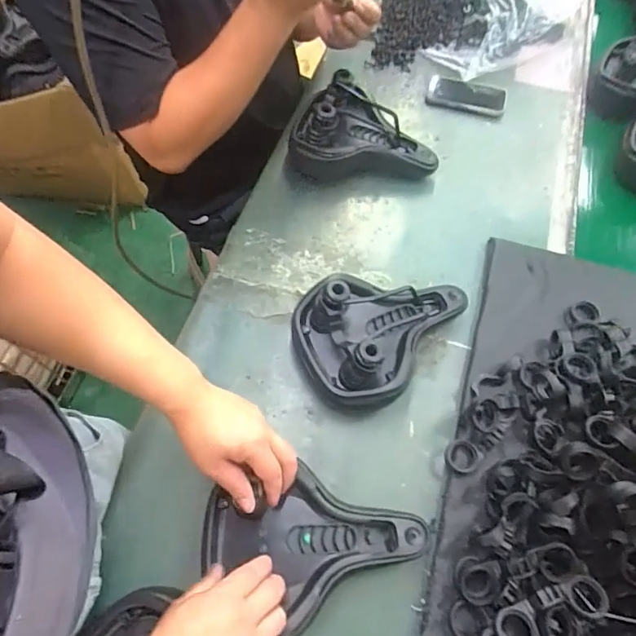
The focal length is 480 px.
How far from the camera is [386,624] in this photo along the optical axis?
1.789ft

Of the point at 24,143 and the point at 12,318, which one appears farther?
the point at 24,143

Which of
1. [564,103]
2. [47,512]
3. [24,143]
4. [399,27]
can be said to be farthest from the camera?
[24,143]

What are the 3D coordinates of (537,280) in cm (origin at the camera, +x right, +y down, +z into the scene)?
(33.6, -5.7, 72.8)

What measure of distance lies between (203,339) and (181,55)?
0.464 m

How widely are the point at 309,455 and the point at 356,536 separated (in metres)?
0.124

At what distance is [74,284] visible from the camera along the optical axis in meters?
0.401

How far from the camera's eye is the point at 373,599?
55.7cm

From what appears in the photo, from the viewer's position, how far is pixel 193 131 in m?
0.710

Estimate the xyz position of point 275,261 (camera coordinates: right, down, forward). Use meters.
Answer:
(-0.069, -0.091, 0.762)

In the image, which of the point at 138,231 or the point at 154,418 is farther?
the point at 138,231

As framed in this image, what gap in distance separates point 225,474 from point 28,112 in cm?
134.9

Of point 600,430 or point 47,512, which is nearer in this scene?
point 47,512

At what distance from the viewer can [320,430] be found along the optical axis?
2.108 ft

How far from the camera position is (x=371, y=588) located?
22.20 inches

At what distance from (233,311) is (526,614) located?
521mm

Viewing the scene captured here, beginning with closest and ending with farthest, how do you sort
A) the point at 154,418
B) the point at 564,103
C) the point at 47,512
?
1. the point at 47,512
2. the point at 154,418
3. the point at 564,103

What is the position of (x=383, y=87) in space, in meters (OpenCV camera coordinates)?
(0.135, -0.473, 0.977)

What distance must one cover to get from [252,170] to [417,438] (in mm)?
624

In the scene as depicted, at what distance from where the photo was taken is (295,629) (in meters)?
0.484

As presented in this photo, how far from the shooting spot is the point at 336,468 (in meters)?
0.621

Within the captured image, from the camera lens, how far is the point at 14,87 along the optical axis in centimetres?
130.2

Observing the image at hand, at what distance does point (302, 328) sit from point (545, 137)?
0.616 meters
